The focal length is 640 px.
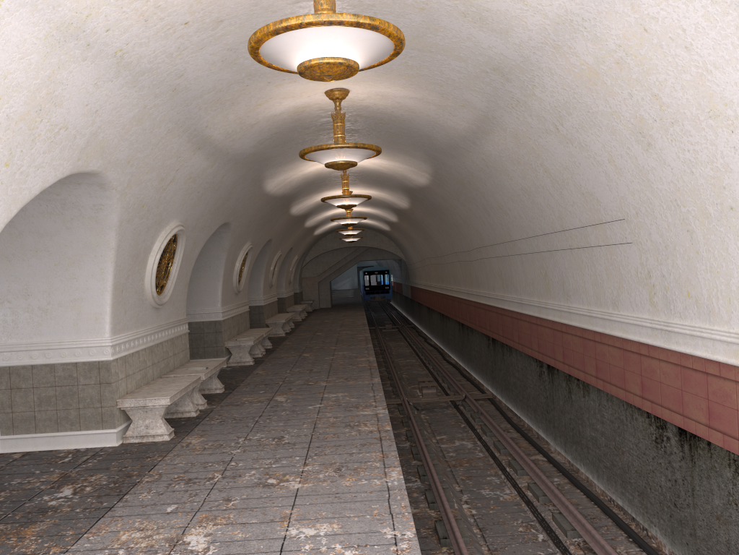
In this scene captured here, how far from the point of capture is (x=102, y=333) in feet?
23.8

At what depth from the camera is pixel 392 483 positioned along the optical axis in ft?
17.9

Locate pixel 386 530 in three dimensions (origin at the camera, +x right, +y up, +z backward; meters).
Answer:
(0.12, -1.77, -4.47)

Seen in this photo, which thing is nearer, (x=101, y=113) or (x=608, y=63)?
(x=608, y=63)

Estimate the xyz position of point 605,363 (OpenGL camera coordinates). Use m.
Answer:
(2.67, -0.97, -7.24)

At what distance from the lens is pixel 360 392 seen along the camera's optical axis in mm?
9674

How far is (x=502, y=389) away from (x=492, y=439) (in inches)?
111

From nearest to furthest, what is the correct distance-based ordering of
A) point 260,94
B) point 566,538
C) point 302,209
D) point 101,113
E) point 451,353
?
point 101,113 → point 566,538 → point 260,94 → point 302,209 → point 451,353

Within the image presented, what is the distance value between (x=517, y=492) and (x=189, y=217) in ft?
19.3

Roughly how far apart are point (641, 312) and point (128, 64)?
16.7 feet

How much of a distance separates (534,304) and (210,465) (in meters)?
5.67

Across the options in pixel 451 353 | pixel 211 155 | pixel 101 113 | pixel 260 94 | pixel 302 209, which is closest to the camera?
pixel 101 113

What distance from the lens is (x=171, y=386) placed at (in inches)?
318

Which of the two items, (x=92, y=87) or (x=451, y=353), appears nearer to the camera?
(x=92, y=87)

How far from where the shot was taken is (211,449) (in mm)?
6851

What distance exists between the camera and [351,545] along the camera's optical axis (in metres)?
4.26

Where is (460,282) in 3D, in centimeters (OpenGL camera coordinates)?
(240, -12, -1694)

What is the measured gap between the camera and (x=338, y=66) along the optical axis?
400 centimetres

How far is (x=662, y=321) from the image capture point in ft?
19.0

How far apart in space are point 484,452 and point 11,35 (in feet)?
28.1

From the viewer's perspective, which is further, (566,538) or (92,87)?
(566,538)

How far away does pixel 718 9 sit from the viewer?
3428 mm

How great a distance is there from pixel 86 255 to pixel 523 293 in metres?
6.69
